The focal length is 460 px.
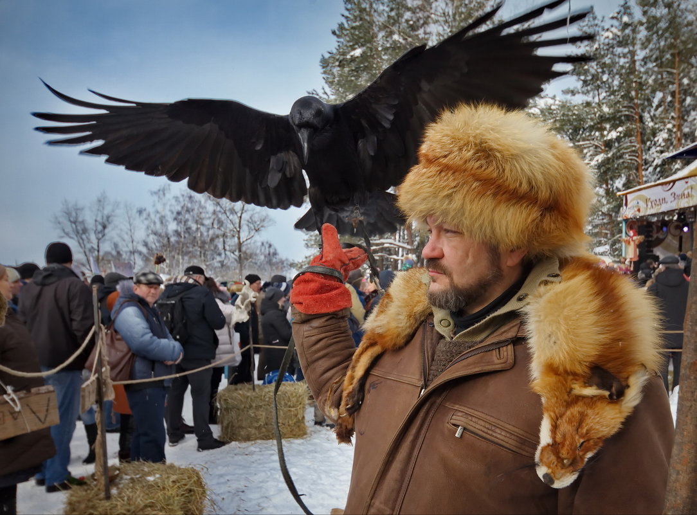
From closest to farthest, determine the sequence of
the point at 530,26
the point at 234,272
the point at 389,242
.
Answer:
the point at 530,26 < the point at 389,242 < the point at 234,272

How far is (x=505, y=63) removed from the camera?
1.93m

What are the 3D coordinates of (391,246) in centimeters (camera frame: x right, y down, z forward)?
(151, -38, 1584)

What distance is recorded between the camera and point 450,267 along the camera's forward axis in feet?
4.09

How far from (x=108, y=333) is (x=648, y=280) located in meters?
8.06

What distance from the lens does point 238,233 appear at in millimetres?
7254

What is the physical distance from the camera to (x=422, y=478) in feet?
3.62

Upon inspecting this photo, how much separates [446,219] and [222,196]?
188 centimetres

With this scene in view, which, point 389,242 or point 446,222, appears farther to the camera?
point 389,242

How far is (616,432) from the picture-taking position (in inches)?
36.5

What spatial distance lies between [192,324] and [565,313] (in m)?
4.43

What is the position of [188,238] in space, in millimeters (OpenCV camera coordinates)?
(-9033, -1091, 25828)

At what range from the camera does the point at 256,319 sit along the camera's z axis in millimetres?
6758

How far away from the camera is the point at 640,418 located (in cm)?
93

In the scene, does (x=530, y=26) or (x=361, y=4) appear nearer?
(x=530, y=26)

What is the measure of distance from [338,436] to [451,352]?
0.55m

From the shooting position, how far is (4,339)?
2.53 m

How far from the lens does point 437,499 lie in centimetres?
107

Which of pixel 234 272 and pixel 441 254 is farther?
pixel 234 272

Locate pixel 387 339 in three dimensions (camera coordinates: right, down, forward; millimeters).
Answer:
(119, 253, 1402)

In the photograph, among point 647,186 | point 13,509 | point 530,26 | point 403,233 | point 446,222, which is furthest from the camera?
point 403,233

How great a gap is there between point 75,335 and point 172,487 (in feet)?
5.78

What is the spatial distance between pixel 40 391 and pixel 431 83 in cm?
254
